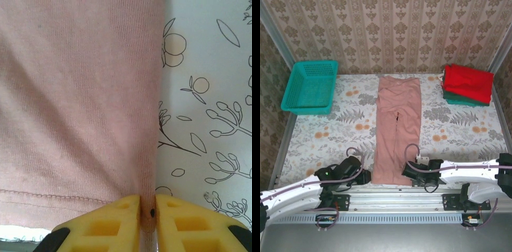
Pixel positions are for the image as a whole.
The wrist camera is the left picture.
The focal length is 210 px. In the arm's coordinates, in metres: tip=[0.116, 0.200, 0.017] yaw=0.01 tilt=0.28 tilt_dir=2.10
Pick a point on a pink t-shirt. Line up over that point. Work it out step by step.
Pink t-shirt: pixel (65, 105)
Where the gripper would land: (148, 204)
Gap right in the picture ≈ -0.040 m
Gap up in the picture ≈ 0.044 m
Picture right, in the arm's axes = (cos(yaw), sin(yaw)) = (cos(0.01), sin(0.01)) = (1.000, 0.010)
Picture up, in the arm's axes = (-sin(yaw), cos(yaw)) = (-0.010, 1.000)
Move = gap right × picture right + gap up × picture up = -0.040 × (1.000, 0.010) + 0.044 × (-0.010, 1.000) = (-0.040, 0.044) m
New position = tip + move = (0.116, 0.200) + (-0.040, 0.044) = (0.076, 0.244) m
Distance to move = √((-0.040)² + 0.044²) = 0.059 m
Lined up to begin with (within 0.02 m)? 0.059 ≥ 0.02, so no
